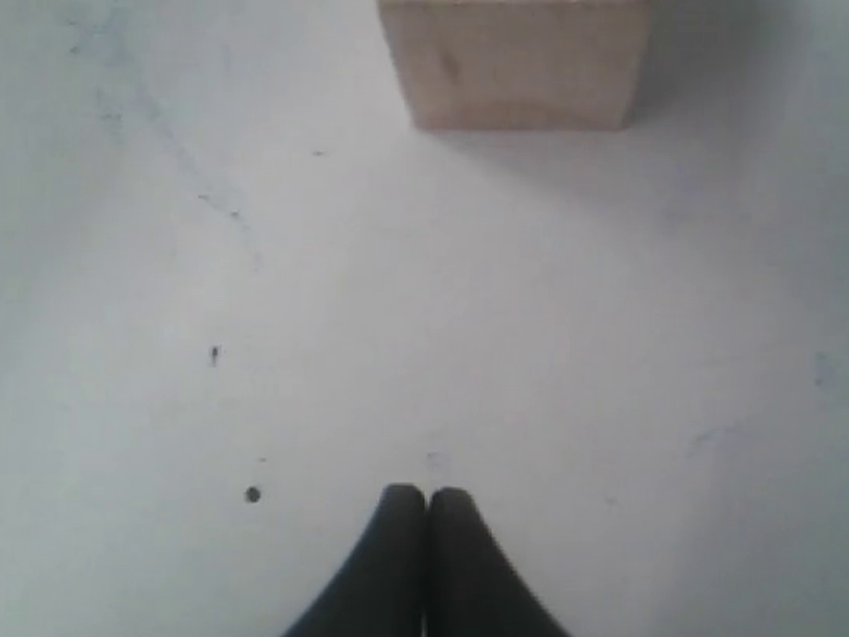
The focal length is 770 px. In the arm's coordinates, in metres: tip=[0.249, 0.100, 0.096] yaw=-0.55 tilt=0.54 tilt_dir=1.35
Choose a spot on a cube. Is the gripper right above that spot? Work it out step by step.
Cube: pixel (483, 63)
Going straight down, the gripper lands at: (483, 508)
Error right in the picture ≈ 0.003 m
Error up in the picture ≈ 0.114 m
Picture right, in the arm's axes = (cos(yaw), sin(yaw)) = (cos(-0.55), sin(-0.55)) = (0.853, -0.523)
Picture up, in the arm's axes = (-sin(yaw), cos(yaw)) = (0.523, 0.853)
Move = error right × picture right + error up × picture up = 0.003 × (0.853, -0.523) + 0.114 × (0.523, 0.853) = (0.062, 0.096) m
New position = tip + move = (0.249, 0.100) + (0.062, 0.096) = (0.311, 0.196) m
Length of the move = √(0.062² + 0.096²) = 0.114 m
Lined up (within 0.02 m)? 0.114 ≥ 0.02, so no
